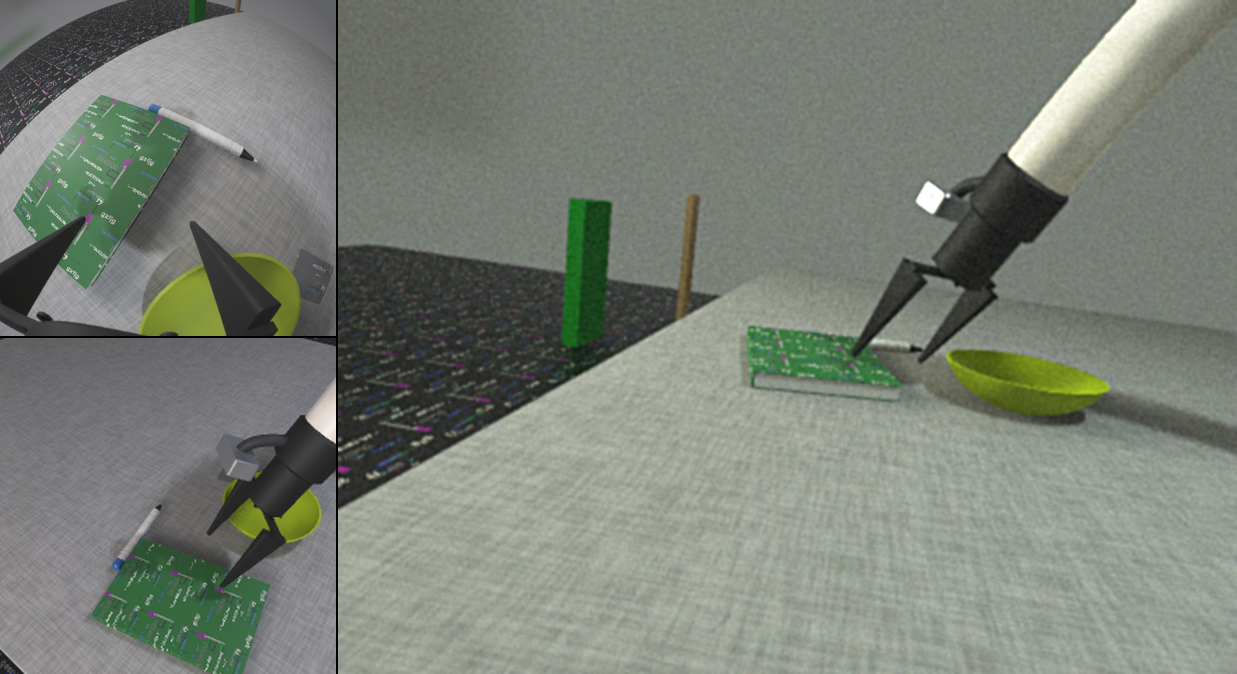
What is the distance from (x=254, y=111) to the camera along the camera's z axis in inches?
8.82

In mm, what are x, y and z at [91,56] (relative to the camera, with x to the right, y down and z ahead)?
(-841, -1309, 1542)

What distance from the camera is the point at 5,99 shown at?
1377 millimetres

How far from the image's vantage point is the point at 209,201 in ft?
0.56

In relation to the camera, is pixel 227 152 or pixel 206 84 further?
pixel 206 84

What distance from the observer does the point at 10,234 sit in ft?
0.48

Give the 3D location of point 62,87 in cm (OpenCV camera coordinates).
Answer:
(-100.7, -81.3, 132.0)

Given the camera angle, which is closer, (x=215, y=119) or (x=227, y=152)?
(x=227, y=152)

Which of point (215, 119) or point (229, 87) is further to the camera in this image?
point (229, 87)

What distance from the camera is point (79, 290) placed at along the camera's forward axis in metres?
0.13

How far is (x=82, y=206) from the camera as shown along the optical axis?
0.502 ft

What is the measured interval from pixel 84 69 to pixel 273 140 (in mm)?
1864

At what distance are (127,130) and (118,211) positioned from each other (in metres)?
0.09

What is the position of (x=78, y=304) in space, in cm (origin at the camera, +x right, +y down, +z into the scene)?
(-9.0, 14.7, 12.2)

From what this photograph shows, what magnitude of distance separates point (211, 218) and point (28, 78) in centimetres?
263.8

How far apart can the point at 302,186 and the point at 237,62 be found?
25.6 cm

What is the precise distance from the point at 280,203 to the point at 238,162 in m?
0.07

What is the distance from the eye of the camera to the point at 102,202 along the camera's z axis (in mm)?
155

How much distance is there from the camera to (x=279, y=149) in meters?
0.20

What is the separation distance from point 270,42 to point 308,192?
1.506 ft

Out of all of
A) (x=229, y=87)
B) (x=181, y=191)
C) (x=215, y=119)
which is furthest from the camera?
(x=229, y=87)

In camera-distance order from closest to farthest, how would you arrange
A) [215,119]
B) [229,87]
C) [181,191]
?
[181,191] < [215,119] < [229,87]

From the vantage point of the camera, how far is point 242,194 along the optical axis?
0.571ft
